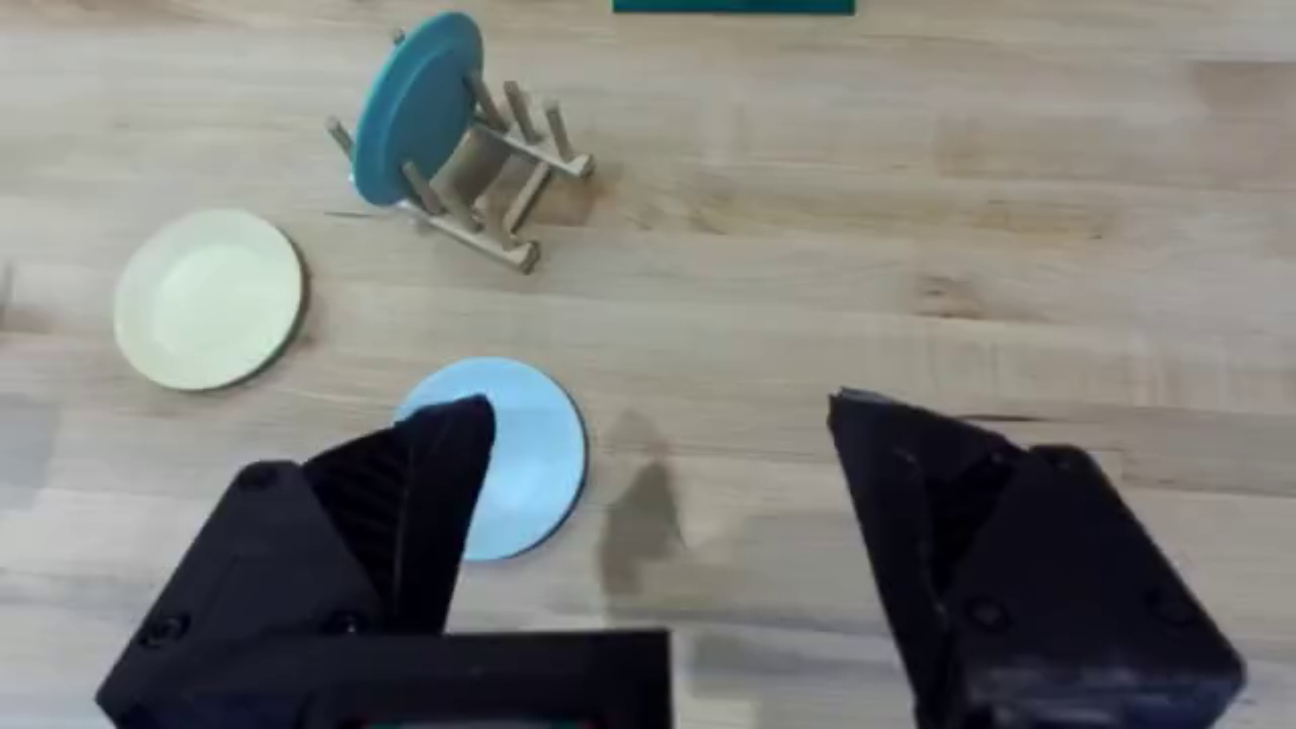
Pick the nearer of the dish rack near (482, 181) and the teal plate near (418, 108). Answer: the teal plate
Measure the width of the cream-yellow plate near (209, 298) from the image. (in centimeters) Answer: 11.7 cm
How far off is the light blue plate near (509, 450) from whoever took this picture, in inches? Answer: 16.5 in
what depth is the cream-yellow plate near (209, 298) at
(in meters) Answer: 0.457 m
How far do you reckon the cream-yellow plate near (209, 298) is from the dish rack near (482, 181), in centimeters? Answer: 18.3 cm
